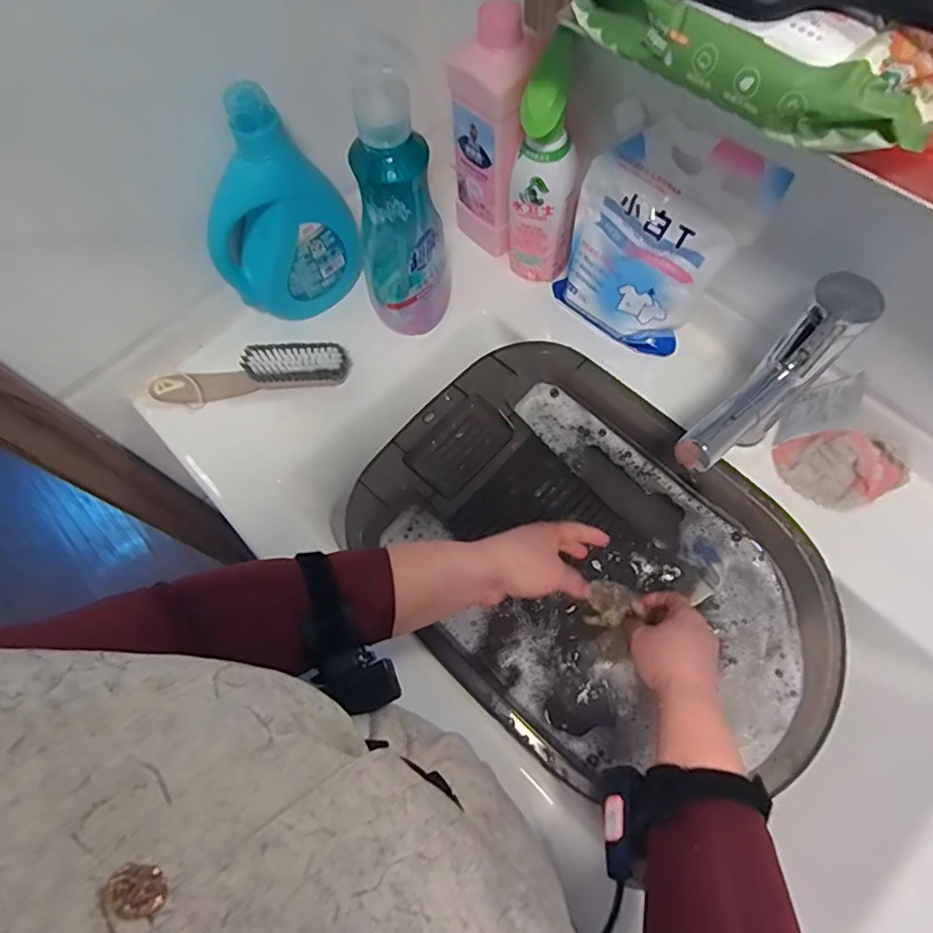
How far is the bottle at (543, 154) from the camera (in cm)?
57.3
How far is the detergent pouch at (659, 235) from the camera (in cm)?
55.0
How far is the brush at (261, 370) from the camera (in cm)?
61.3
